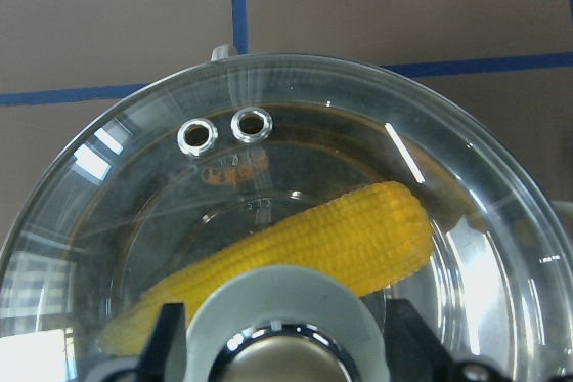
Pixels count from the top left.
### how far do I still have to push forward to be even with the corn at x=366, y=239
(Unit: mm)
Roughly 71 mm.

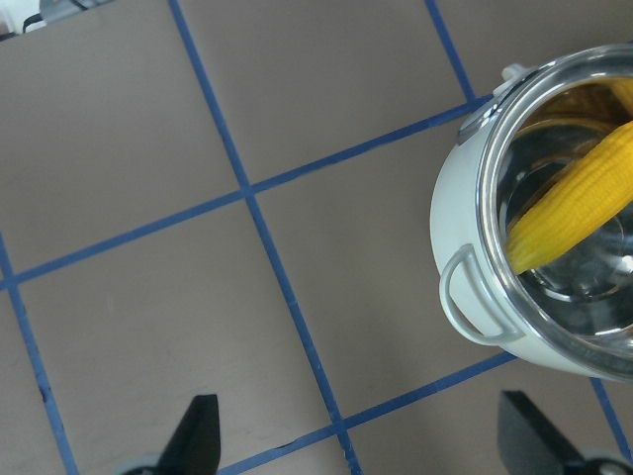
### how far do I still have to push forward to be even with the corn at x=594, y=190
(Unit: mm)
Roughly 202 mm.

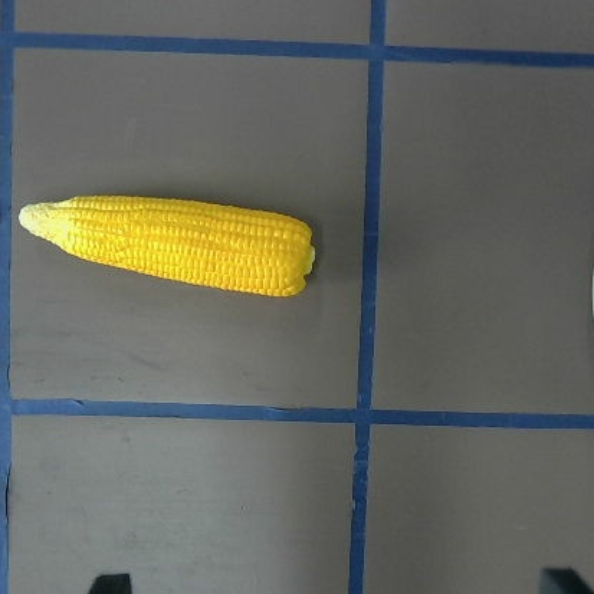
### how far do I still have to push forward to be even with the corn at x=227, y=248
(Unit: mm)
Roughly 242 mm.

